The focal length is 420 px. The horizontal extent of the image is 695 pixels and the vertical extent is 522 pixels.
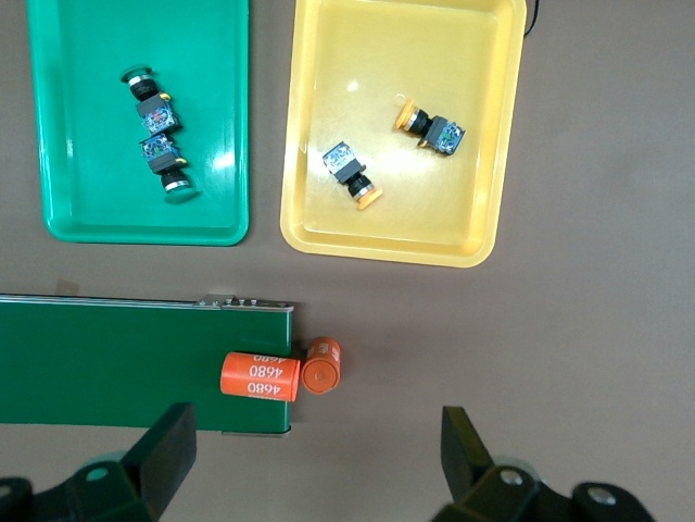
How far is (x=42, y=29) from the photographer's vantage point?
492mm

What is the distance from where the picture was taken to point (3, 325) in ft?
1.576

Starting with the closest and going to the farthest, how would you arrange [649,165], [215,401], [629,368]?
[215,401]
[649,165]
[629,368]

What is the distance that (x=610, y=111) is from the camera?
0.522m

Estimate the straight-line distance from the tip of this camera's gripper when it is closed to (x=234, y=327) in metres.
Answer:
0.347

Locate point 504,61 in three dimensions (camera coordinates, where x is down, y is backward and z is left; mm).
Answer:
(-238, -493, -182)

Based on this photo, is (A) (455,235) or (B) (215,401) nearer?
(B) (215,401)

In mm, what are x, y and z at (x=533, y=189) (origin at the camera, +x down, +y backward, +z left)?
(-93, -535, -234)

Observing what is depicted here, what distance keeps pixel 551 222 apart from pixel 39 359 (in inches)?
25.46

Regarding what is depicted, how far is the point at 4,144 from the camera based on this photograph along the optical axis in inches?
20.61

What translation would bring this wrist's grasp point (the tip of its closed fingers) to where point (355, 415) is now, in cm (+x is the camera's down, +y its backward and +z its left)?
(15.0, -41.3, -1.8)

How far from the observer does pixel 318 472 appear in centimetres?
58.8

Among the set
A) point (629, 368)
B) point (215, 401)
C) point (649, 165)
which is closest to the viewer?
point (215, 401)

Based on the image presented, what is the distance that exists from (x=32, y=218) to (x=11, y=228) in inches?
1.23

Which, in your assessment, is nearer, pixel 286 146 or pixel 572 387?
pixel 286 146

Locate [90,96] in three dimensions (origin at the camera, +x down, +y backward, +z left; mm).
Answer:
(-207, -516, 322)

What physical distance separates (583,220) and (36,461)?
0.813 m

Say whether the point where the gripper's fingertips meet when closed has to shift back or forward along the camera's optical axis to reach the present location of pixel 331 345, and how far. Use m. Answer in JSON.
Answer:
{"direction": "forward", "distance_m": 0.374}

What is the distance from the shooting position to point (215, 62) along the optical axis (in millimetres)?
511

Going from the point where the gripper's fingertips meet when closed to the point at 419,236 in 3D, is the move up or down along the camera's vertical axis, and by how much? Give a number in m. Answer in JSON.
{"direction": "up", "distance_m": 0.094}

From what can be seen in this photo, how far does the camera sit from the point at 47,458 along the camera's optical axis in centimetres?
58.1

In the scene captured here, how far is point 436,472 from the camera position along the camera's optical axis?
0.589 m

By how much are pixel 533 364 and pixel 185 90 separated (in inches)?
22.66

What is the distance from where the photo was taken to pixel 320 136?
0.524 m

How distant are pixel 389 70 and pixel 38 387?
1.858 feet

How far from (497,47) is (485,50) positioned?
0.047 feet

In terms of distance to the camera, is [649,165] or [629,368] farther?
[629,368]
